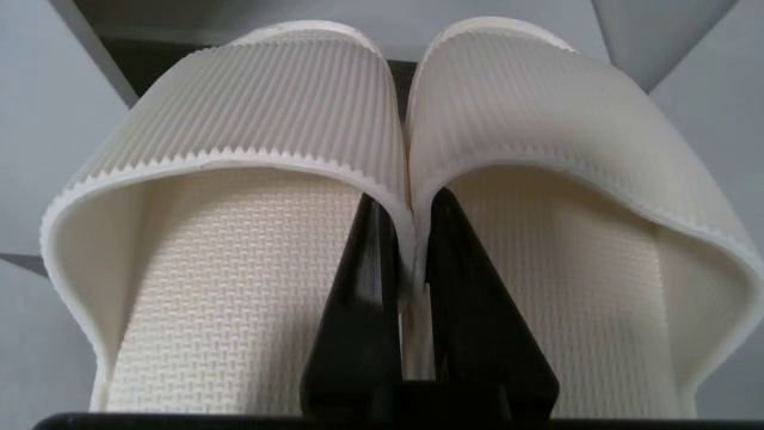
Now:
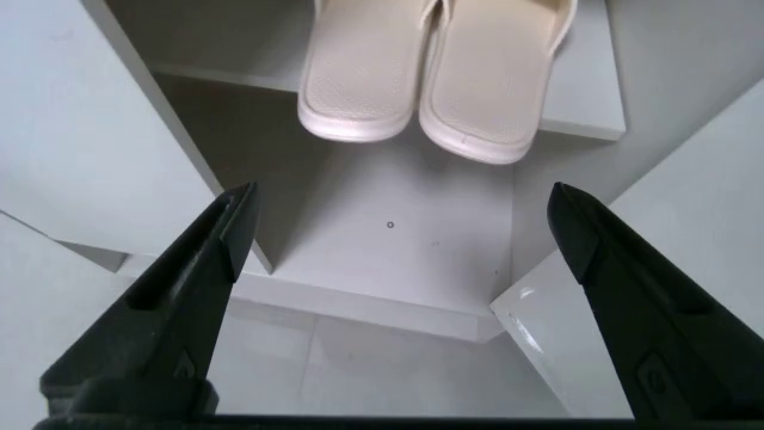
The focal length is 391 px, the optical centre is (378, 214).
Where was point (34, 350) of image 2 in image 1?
out of view
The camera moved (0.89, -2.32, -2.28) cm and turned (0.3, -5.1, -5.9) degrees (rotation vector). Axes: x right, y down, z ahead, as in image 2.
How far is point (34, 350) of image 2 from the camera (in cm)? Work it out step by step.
Match in image 1: out of view, so can't triangulate
Depth ≈ 58.7 cm
